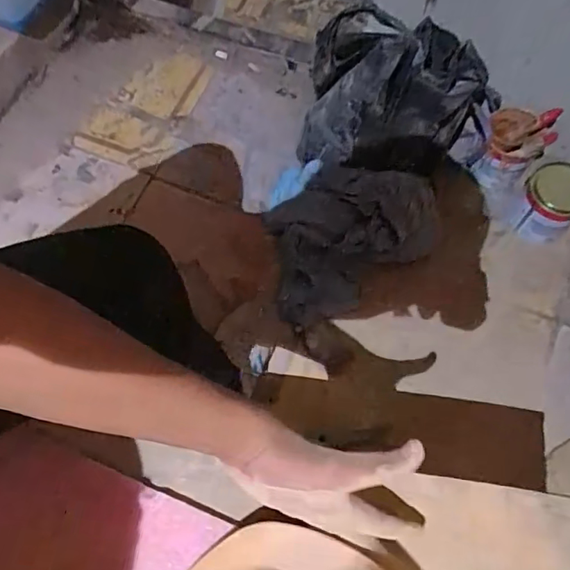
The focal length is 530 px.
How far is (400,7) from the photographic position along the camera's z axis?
3.077 feet

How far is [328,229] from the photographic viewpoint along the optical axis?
958 mm

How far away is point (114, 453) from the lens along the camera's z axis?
461 mm

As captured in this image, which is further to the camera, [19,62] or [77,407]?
[19,62]

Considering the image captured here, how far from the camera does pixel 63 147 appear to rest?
110.9cm

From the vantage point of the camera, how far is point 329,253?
38.02 inches

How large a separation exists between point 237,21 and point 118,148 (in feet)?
1.35

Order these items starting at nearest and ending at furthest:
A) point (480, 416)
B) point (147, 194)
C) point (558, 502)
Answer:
point (558, 502) < point (480, 416) < point (147, 194)

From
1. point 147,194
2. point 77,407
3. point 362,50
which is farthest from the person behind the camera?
point 147,194

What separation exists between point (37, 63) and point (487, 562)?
1182 mm

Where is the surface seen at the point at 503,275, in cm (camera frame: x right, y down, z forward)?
(39.4, -1.5, 98.3)

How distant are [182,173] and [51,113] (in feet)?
1.10

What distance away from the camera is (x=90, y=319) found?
1.038 feet

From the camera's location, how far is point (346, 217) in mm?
952

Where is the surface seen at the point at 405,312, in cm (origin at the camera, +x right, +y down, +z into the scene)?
(21.3, 4.9, 95.2)

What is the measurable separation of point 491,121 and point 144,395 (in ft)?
2.96

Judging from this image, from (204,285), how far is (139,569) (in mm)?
623

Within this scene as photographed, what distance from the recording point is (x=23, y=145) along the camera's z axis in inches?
42.70

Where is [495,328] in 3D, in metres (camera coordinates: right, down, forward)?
(0.365, 0.076, 0.941)

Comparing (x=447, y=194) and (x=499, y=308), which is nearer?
(x=499, y=308)

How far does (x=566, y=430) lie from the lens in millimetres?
862

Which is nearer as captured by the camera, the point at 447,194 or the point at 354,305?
the point at 354,305

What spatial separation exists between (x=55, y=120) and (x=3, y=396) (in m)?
0.98
